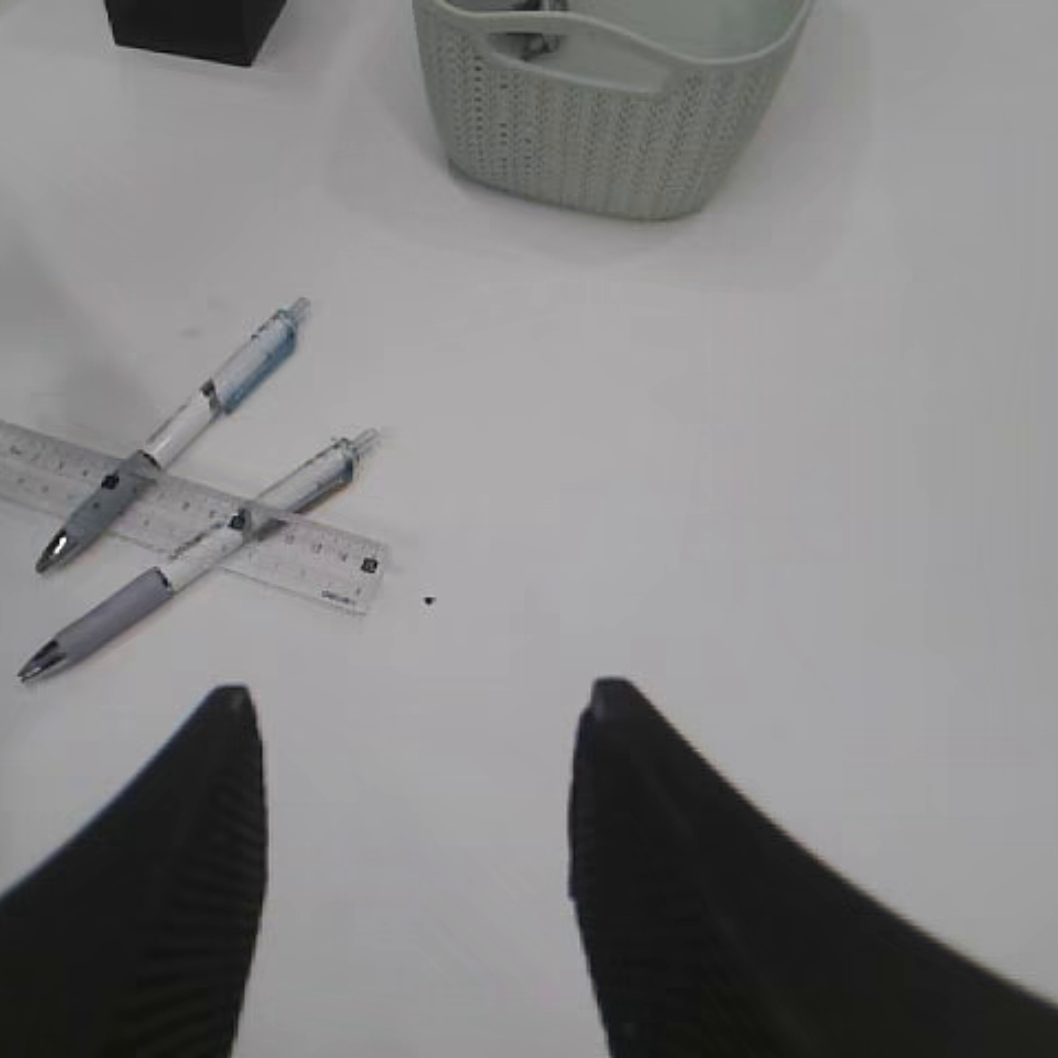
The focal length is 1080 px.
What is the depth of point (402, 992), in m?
0.313
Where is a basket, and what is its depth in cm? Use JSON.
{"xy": [618, 109], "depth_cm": 41.0}
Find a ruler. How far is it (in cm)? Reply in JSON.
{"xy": [322, 563], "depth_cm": 37.4}
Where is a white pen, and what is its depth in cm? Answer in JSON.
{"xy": [270, 347], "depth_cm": 42.7}
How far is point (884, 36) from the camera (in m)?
0.536
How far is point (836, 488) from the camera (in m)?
0.399
